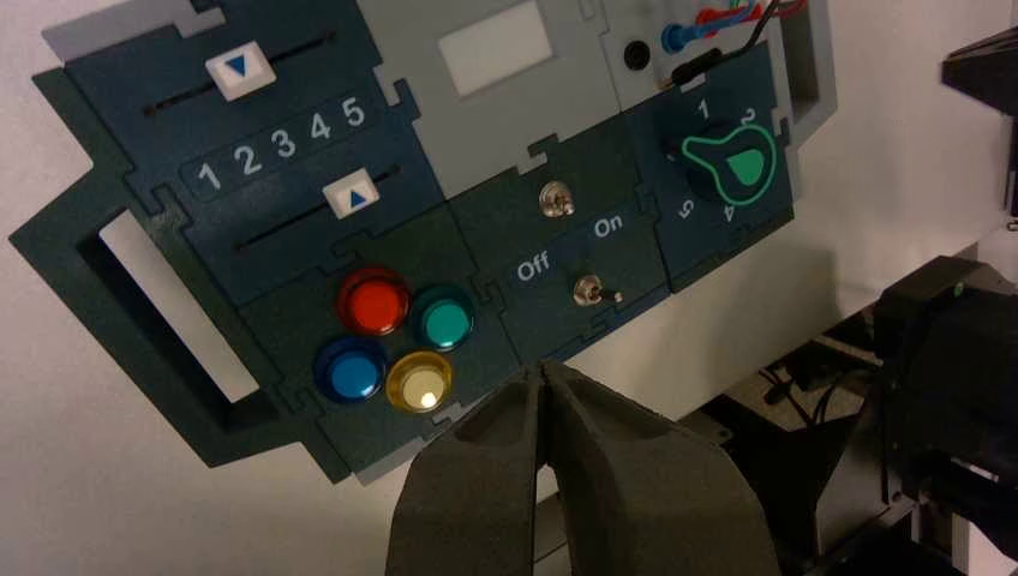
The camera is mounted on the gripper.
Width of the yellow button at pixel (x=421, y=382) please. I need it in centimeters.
About 3.1 centimeters across.
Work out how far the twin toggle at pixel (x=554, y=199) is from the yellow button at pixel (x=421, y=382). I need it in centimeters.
roughly 10.8 centimeters
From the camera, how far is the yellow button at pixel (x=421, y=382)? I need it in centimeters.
About 24.9 centimeters from the camera.
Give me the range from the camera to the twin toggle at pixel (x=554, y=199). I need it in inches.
About 9.9 inches from the camera.
